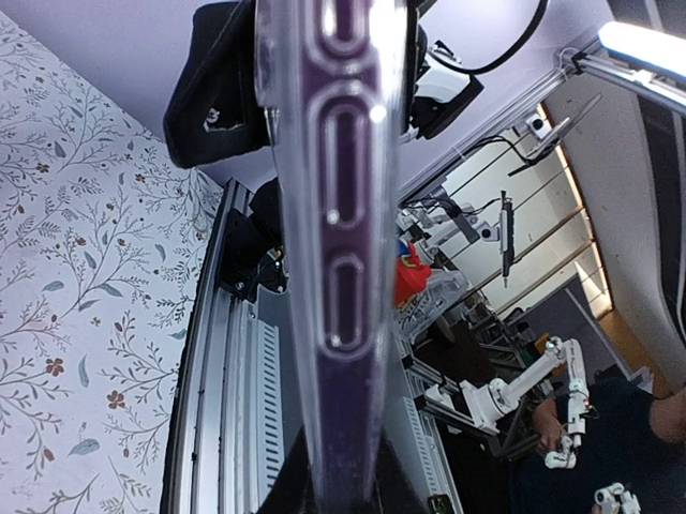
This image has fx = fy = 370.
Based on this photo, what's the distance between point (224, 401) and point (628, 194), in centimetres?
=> 439.3
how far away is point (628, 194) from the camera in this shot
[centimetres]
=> 313.8
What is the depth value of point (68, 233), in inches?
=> 12.7
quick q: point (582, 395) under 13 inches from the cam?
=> no
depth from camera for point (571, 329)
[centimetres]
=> 300.8
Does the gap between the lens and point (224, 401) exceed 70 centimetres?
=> no
